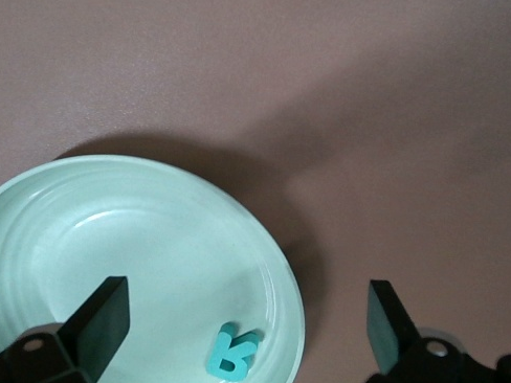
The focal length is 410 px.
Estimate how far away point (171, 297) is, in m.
0.24
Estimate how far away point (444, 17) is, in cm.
19.9
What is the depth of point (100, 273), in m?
0.24
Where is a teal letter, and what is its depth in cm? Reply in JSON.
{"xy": [231, 352], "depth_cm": 24.3}
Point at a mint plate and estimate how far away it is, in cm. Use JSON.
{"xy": [0, 235], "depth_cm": 22.9}
